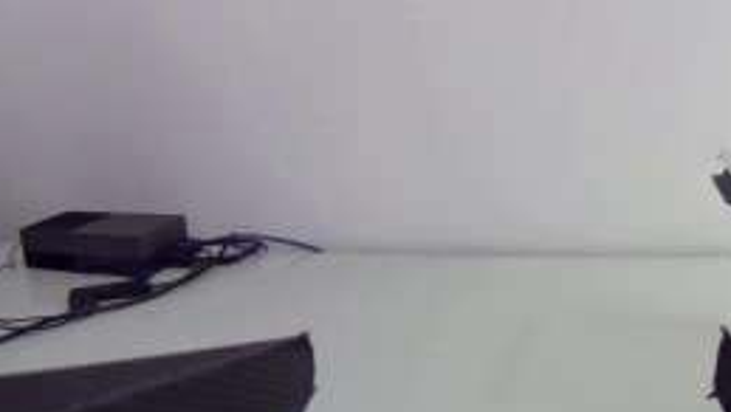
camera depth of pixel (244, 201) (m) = 0.881
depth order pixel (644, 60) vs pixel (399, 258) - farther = pixel (399, 258)
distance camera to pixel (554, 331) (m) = 0.563
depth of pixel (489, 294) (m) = 0.668
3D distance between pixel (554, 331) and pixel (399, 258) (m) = 0.294
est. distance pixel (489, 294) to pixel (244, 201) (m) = 0.381
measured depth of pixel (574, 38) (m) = 0.703
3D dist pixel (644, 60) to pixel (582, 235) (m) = 0.230
